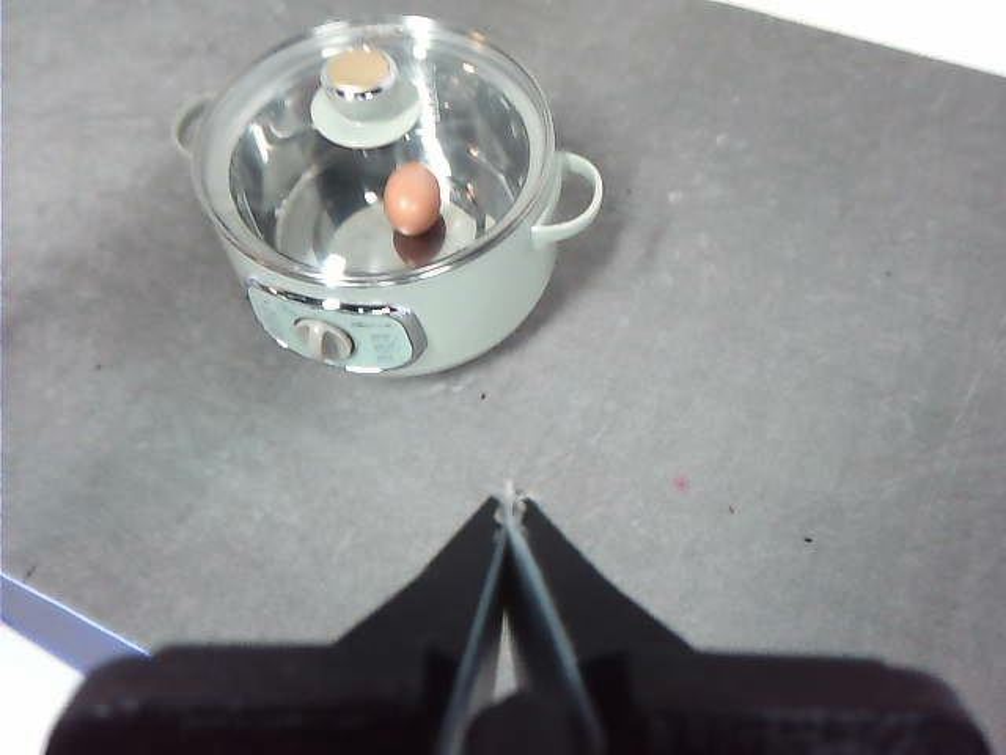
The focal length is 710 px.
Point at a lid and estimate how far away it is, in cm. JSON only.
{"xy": [403, 90], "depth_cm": 43.6}
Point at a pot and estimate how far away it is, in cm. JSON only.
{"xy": [294, 150], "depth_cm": 52.9}
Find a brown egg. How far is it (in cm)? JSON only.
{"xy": [411, 192], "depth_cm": 52.0}
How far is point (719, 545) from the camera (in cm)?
47.8
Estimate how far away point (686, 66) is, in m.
0.691
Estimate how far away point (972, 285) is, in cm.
56.7
